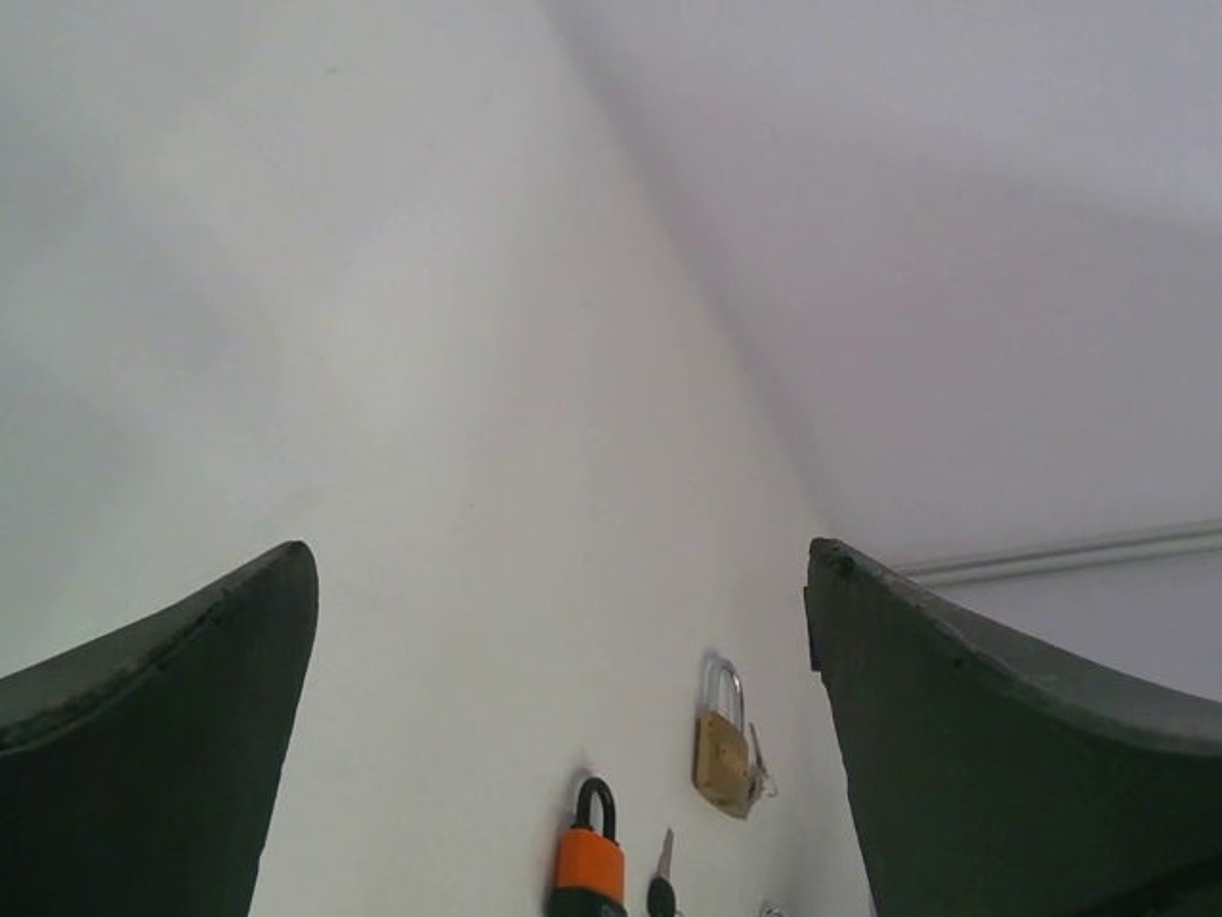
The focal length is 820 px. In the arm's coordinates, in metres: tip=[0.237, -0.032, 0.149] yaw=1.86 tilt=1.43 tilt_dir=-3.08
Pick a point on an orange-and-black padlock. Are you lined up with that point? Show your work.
Orange-and-black padlock: pixel (590, 868)
Spot straight below the gripper: (96, 646)
Gap right in the image: about 0.235 m
Gap up in the image: about -0.062 m
Image right, in the arm's axes = (cos(yaw), sin(yaw)) = (cos(1.86), sin(1.86)) = (-0.285, 0.958)
Image up, in the arm's axes = (-sin(yaw), cos(yaw)) = (-0.958, -0.285)
Move = gap right * image right + gap up * image up = 0.235 * (-0.285, 0.958) + (-0.062) * (-0.958, -0.285) = (-0.008, 0.243) m
New position = tip + move = (0.237, -0.032) + (-0.008, 0.243) = (0.229, 0.211) m
Distance to move = sqrt((-0.008)^2 + 0.243^2) = 0.243 m
Lined up (within 0.02 m)? 0.243 >= 0.02, so no
